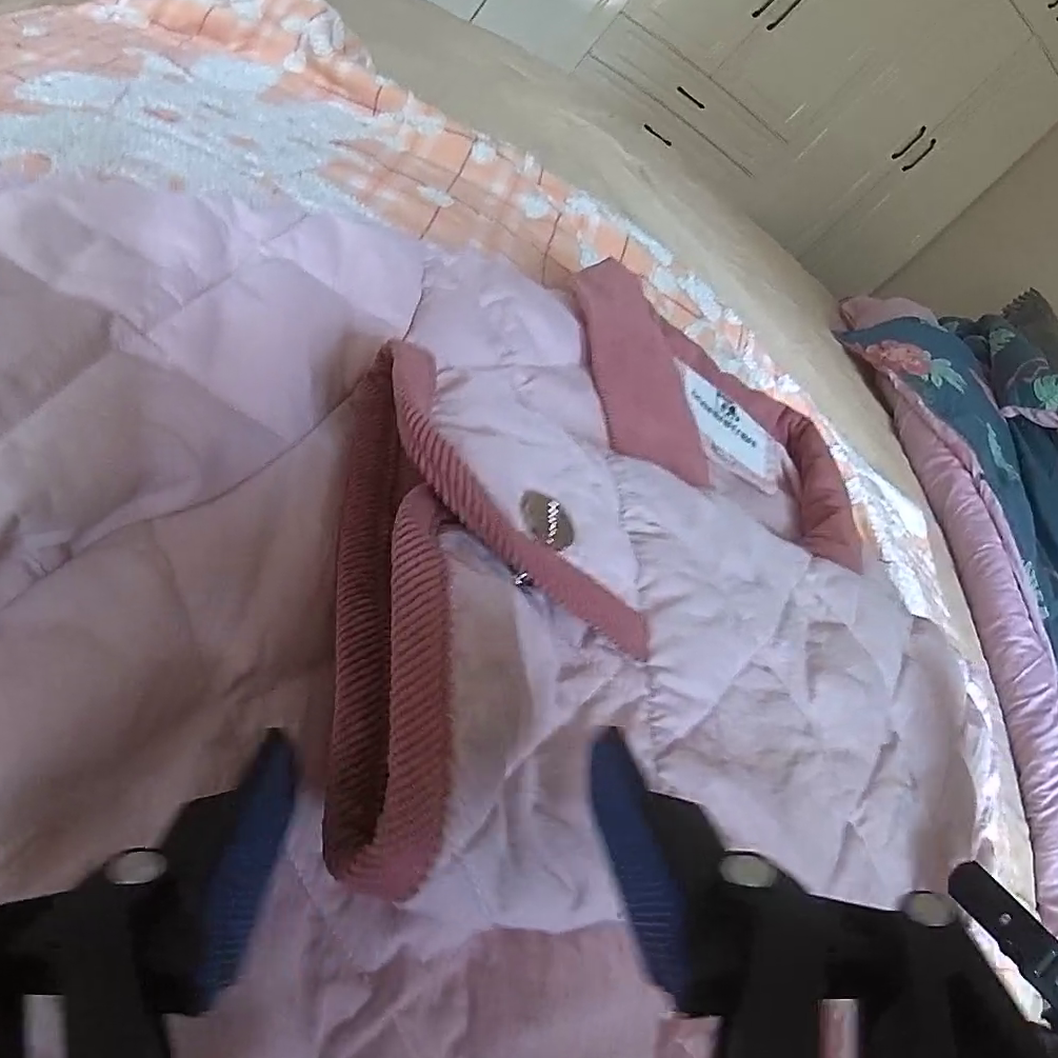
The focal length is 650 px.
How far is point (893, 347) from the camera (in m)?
0.941
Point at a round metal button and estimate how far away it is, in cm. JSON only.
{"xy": [546, 521], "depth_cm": 14.9}
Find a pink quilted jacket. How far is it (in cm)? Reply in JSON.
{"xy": [40, 507], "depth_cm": 10.6}
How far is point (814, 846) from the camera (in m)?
0.160
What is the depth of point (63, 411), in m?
0.113
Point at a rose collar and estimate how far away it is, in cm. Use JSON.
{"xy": [639, 381], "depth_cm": 26.6}
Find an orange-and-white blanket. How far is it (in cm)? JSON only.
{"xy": [188, 94], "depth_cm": 26.8}
